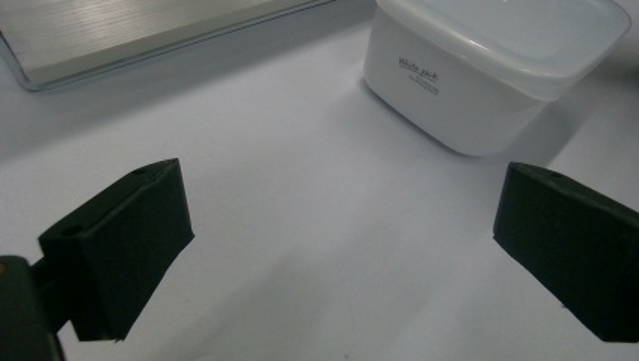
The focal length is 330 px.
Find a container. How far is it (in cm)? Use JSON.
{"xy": [473, 60], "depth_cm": 14.7}
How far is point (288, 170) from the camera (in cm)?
17.4
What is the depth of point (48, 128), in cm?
17.2
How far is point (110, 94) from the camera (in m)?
0.192
